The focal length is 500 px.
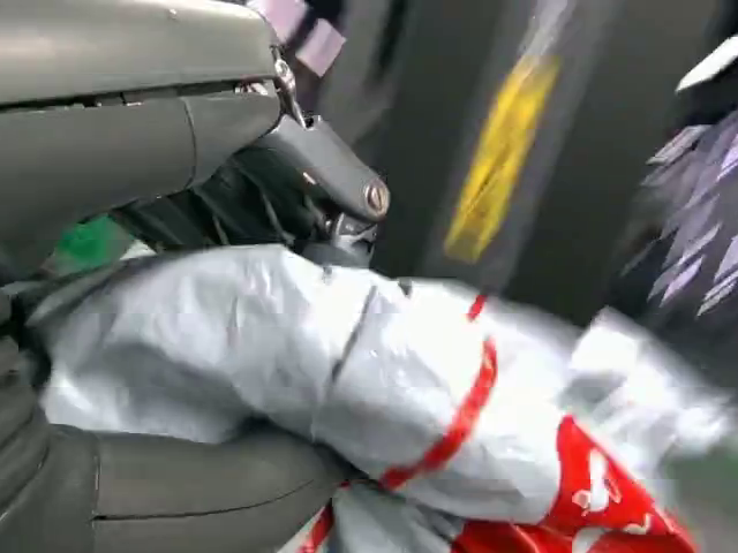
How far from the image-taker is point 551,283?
0.921 feet

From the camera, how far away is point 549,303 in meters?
0.28

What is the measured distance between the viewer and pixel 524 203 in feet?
0.90

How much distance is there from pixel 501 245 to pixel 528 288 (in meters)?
0.03

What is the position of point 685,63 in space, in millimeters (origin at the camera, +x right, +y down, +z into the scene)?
(156, -105, 248)

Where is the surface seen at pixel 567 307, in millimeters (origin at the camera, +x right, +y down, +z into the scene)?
(111, 17, 282)

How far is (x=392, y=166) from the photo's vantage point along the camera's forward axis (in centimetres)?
28.2

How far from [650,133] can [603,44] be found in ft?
0.17

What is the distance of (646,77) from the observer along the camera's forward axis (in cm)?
25.2

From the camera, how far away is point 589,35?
25.2cm

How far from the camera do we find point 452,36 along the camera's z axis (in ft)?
0.86

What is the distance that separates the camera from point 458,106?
26.9cm

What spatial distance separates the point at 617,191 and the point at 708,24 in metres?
0.09

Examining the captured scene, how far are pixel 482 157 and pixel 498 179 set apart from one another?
0.049 ft

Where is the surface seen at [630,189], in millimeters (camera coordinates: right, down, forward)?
(137, -46, 264)

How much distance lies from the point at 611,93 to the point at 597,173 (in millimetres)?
40

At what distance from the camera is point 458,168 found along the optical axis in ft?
0.91

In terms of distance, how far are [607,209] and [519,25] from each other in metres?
0.11
